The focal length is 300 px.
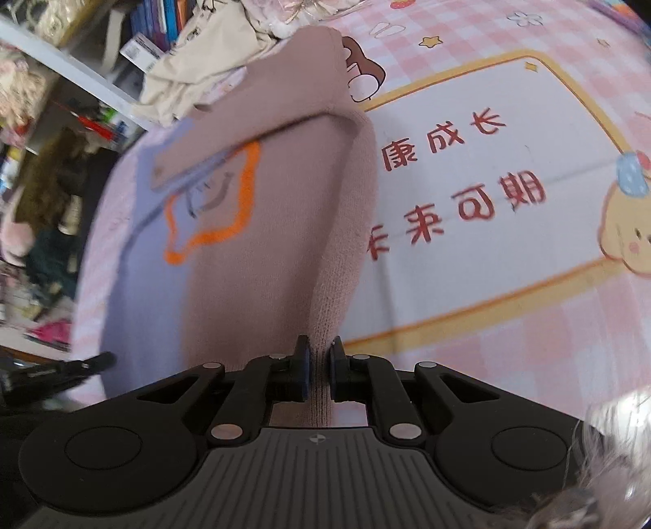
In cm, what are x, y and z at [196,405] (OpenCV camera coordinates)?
(-2.9, 3.3, 6.5)

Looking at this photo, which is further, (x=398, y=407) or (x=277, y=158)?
(x=277, y=158)

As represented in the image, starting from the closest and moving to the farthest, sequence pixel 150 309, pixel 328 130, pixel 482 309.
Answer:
pixel 482 309
pixel 328 130
pixel 150 309

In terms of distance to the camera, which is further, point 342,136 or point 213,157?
point 213,157

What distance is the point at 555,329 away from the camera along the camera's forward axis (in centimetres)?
12.4

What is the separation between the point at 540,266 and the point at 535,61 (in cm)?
19.7

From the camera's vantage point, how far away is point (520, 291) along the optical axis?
0.141 meters

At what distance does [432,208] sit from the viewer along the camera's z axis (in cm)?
18.4

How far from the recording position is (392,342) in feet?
0.562

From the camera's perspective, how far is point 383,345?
0.568ft

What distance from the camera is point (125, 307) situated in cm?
30.7

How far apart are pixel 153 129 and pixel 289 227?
0.583 metres

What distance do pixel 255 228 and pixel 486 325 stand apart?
15.9 cm

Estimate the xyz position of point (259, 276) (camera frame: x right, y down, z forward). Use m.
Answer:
(-0.034, 0.003, 0.189)

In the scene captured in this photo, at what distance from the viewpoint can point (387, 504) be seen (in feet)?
0.120

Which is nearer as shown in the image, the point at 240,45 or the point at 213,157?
the point at 213,157

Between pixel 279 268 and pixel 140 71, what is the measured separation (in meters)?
0.742

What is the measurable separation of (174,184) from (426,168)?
0.287 m

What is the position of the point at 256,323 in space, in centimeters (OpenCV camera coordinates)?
(-3.5, 3.1, 17.7)

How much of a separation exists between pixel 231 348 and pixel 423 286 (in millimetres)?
123

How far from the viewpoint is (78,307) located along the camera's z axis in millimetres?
493

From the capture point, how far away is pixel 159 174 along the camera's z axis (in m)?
0.367

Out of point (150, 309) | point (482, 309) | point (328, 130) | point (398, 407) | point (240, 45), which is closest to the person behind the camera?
point (398, 407)
